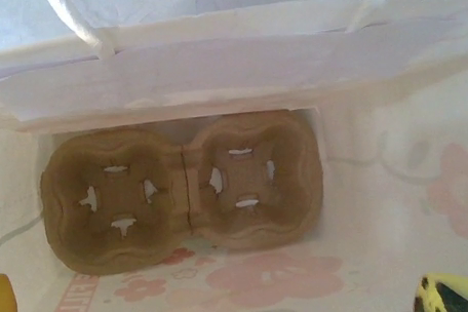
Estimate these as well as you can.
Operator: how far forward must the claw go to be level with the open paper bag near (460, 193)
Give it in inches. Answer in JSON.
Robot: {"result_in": 3.2}
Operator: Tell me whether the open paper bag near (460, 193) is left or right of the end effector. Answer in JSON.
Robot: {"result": "right"}
